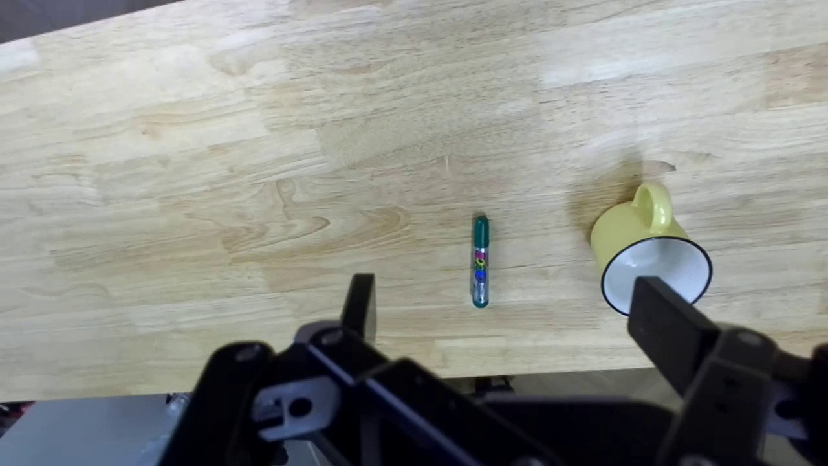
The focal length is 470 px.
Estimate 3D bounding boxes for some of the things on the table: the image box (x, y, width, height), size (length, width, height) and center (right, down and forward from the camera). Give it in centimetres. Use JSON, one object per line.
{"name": "green marker pen", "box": [472, 216, 17, 92], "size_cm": [11.2, 1.5, 2.0], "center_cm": [7.6, 3.3, 54.4]}

